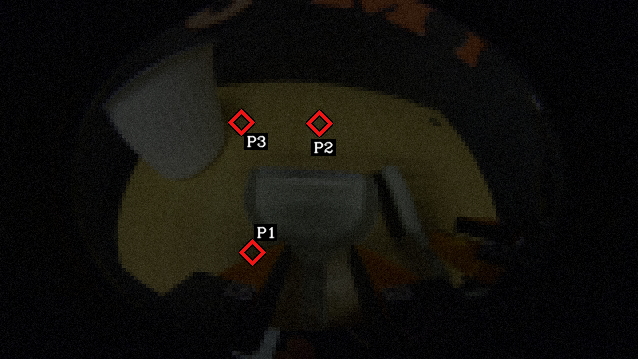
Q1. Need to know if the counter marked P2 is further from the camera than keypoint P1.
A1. Yep.

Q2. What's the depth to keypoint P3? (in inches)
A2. 14.5 inches.

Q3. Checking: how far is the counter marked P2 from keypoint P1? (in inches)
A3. 14.1 inches.

